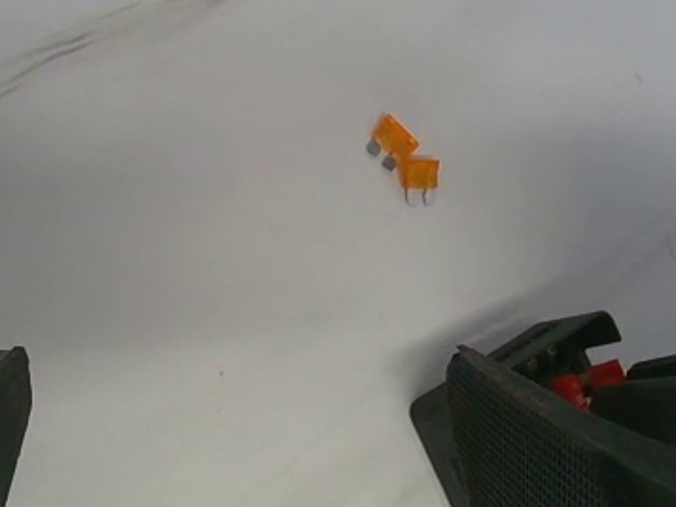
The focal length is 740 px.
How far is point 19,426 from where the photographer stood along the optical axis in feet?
0.452

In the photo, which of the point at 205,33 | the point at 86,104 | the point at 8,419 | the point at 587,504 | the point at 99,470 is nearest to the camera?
the point at 587,504

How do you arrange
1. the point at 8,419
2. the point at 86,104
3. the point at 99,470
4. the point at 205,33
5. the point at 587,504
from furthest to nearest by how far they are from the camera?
the point at 205,33, the point at 86,104, the point at 99,470, the point at 8,419, the point at 587,504

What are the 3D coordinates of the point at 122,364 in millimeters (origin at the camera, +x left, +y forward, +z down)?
(72, 241, 37)

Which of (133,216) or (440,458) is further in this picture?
(440,458)

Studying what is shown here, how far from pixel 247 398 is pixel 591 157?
0.219 metres

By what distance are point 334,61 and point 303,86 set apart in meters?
0.020

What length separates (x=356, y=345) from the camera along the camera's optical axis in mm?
289

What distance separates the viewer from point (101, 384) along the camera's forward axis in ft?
0.774

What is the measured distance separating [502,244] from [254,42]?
139 mm

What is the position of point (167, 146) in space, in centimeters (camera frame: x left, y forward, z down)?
(6.2, 26.6, -3.9)

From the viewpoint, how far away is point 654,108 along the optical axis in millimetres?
414

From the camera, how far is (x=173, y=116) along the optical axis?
0.885ft

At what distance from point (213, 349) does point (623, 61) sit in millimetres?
278

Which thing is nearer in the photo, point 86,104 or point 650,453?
point 650,453

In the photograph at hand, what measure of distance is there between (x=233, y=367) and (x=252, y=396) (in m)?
0.012

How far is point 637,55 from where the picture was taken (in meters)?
0.416

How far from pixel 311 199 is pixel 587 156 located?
6.27 inches

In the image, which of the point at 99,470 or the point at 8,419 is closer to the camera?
the point at 8,419

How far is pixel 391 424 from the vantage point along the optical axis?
290mm

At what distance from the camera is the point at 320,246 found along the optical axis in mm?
291

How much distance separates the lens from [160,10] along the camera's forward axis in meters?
0.276

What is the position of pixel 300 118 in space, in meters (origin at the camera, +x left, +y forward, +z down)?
(0.016, 0.298, -0.054)
